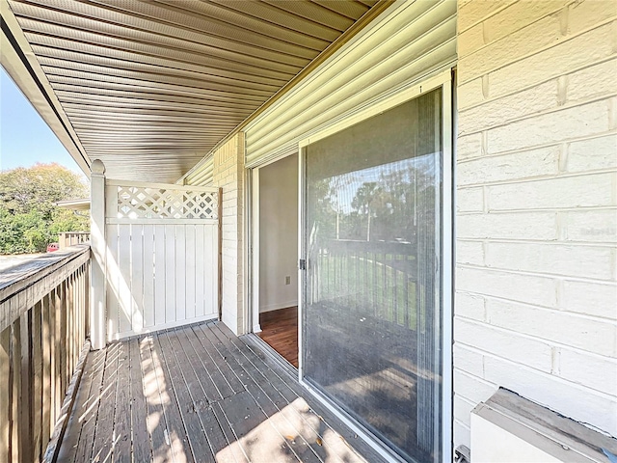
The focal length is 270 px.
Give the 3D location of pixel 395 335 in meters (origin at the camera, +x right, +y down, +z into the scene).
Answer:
(0.48, 0.58, 1.49)

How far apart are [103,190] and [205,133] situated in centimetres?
135

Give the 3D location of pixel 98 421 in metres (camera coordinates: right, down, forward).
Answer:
(-1.48, 1.34, 1.89)

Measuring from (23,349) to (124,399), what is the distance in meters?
1.20

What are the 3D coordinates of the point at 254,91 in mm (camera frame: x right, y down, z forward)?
(-488, -1257, 2402)

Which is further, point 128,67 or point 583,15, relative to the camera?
point 128,67

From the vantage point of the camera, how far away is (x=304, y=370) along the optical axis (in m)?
2.31

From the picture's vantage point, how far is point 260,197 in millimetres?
4172

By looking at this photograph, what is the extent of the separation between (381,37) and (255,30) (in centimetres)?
74

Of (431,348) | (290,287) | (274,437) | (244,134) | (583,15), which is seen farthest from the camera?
(290,287)

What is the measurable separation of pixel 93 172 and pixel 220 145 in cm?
158

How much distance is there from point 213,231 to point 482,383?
11.7 ft

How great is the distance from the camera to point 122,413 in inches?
77.6

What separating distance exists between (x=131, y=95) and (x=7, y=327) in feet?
6.94

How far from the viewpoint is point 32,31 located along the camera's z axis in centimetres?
154

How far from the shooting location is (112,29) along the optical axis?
156 centimetres

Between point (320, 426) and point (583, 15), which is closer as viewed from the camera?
point (583, 15)

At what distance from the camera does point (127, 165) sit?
5.36 m

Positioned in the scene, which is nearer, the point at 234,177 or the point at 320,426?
the point at 320,426

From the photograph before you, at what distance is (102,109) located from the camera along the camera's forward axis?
2639 millimetres

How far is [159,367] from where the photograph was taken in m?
2.62

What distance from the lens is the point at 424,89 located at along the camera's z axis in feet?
4.24

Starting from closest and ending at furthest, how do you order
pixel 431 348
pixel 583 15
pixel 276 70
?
pixel 583 15 → pixel 431 348 → pixel 276 70
